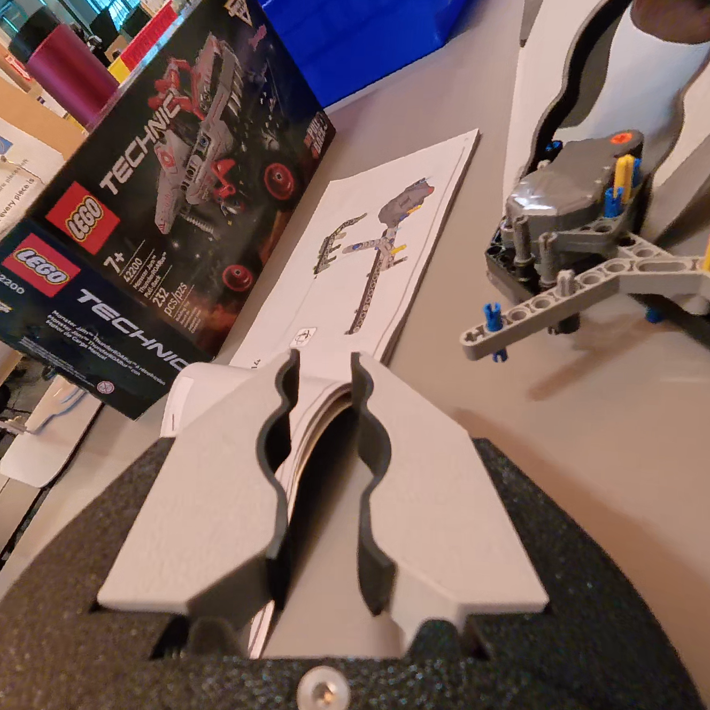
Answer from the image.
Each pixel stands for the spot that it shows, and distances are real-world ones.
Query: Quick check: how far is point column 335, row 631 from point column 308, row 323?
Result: Best guess: 17.6 cm.
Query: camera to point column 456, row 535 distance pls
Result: Close to 7.2 cm.
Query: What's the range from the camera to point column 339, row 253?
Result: Looks like 30.5 cm.
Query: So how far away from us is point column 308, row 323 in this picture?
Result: The depth is 27.5 cm.
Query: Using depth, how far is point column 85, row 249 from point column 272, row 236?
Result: About 15.2 cm, straight-line.
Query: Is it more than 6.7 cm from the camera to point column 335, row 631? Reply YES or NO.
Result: YES.
